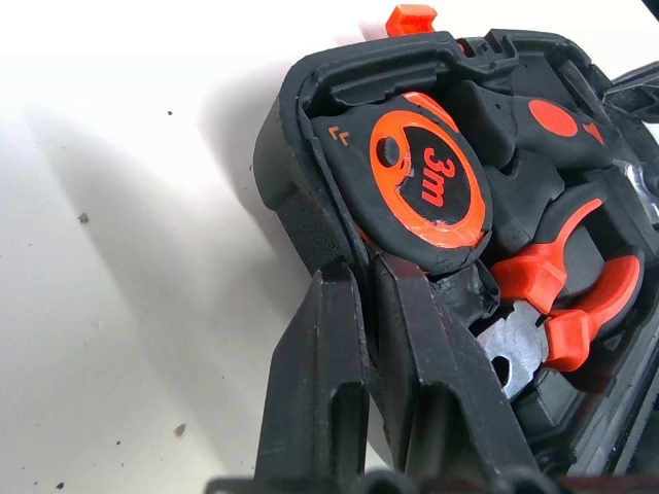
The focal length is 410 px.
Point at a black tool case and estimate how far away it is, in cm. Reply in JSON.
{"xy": [360, 339], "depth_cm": 6.9}
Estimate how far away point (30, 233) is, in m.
0.100
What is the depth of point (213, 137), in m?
0.130
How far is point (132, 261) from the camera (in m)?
0.108
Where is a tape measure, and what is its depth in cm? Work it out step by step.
Pixel: (408, 174)
Edge pixels: (378, 104), (451, 271)
Span in the image = √((451 - 378)² + (271 - 104)²) = 182 px
True span ≈ 5.3 cm
Distance from the camera = focal length × true span / span in the image = 410 × 5.3 / 182 = 11.9 cm
